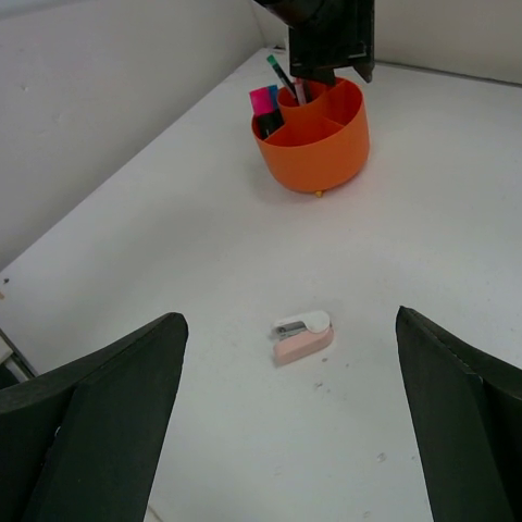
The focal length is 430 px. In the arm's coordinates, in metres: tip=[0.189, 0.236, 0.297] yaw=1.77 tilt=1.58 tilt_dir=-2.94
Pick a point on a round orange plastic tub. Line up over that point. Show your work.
Round orange plastic tub: at (314, 147)
Where the gripper would land: (386, 496)
Offset right in the picture ≈ -0.026 m
Offset up in the picture ≈ 0.350 m
Picture right, in the arm's axes = (cos(yaw), sin(yaw)) = (cos(1.77), sin(1.77)) = (-0.198, 0.980)
Picture up, in the arm's axes = (-sin(yaw), cos(yaw)) = (-0.980, -0.198)
Move = offset right × picture right + offset up × picture up = -0.026 × (-0.198, 0.980) + 0.350 × (-0.980, -0.198) = (-0.338, -0.095) m
New position = tip + move = (0.189, 0.236) + (-0.338, -0.095) = (-0.149, 0.141) m
Distance to move = √((-0.338)² + (-0.095)²) = 0.351 m
Already lined up (within 0.02 m)? 0.351 ≥ 0.02, so no
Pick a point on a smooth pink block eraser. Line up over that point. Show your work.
Smooth pink block eraser: at (303, 346)
Where the gripper would land: (386, 496)
Offset right in the picture ≈ -0.062 m
Offset up in the picture ≈ 0.136 m
Picture right, in the arm's axes = (cos(yaw), sin(yaw)) = (cos(1.77), sin(1.77)) = (-0.198, 0.980)
Picture up, in the arm's axes = (-sin(yaw), cos(yaw)) = (-0.980, -0.198)
Move = offset right × picture right + offset up × picture up = -0.062 × (-0.198, 0.980) + 0.136 × (-0.980, -0.198) = (-0.121, -0.088) m
New position = tip + move = (0.189, 0.236) + (-0.121, -0.088) = (0.068, 0.148) m
Distance to move = √((-0.121)² + (-0.088)²) = 0.150 m
Already lined up (within 0.02 m)? 0.150 ≥ 0.02, so no
